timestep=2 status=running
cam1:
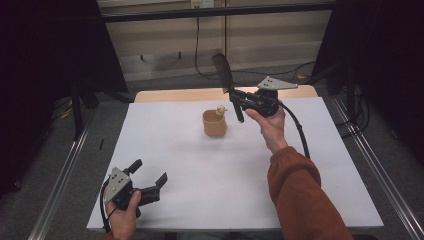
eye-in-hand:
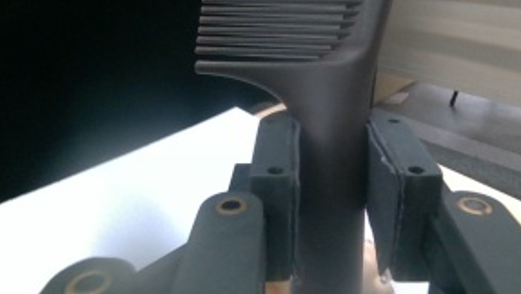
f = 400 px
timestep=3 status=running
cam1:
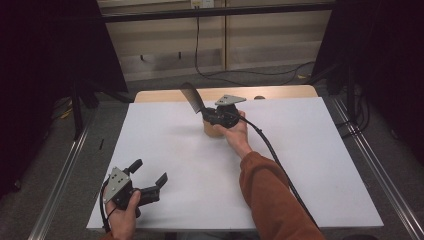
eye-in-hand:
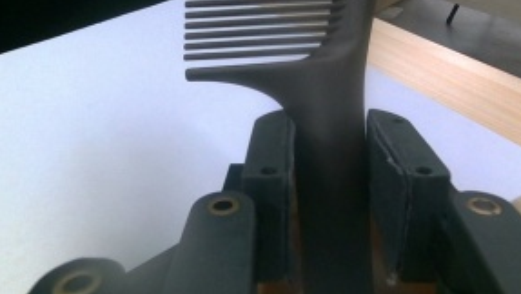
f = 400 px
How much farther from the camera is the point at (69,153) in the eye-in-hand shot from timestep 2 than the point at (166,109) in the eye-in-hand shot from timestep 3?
0.229 m.

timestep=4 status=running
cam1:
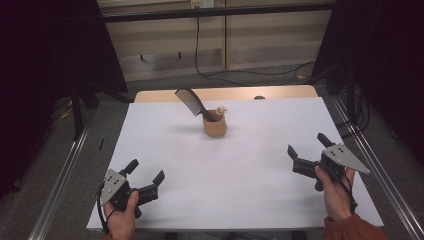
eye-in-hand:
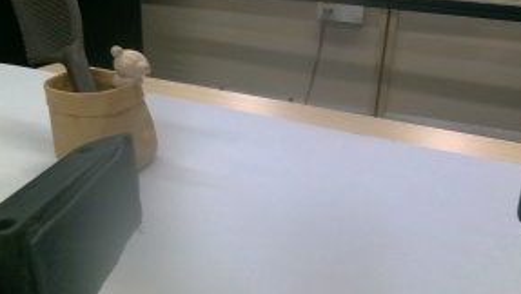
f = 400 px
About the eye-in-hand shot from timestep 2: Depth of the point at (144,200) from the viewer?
0.436 m.

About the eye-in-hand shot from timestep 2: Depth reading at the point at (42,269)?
0.371 m.

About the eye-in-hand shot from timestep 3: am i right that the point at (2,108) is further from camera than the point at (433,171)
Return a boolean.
True

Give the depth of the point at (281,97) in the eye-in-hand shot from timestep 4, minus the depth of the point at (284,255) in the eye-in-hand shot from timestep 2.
1.631 m.

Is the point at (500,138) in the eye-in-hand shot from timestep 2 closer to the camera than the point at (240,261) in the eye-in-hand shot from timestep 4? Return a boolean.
False

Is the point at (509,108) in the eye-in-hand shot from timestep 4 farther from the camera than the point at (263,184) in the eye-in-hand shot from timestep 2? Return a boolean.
True

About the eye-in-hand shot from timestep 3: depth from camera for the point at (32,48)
0.352 m.

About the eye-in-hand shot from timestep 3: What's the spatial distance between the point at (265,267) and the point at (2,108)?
0.280 m.

